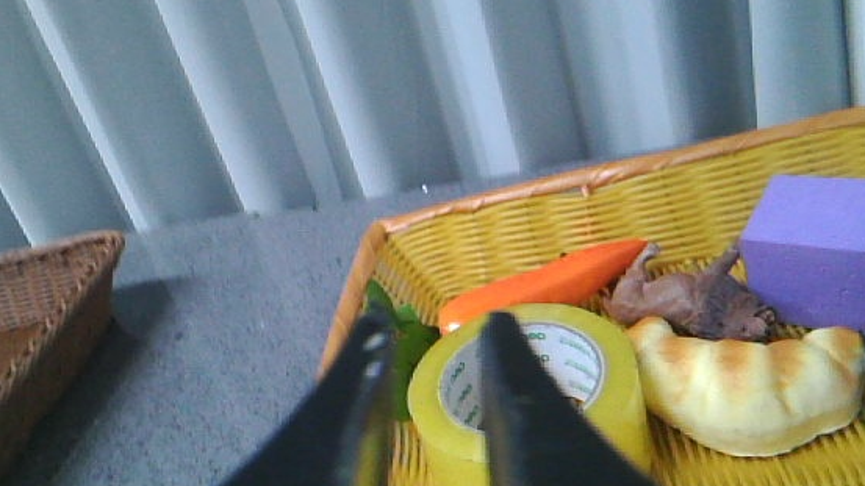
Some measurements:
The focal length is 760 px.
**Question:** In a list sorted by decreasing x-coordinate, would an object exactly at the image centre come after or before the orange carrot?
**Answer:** after

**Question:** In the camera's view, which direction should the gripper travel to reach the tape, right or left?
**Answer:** right

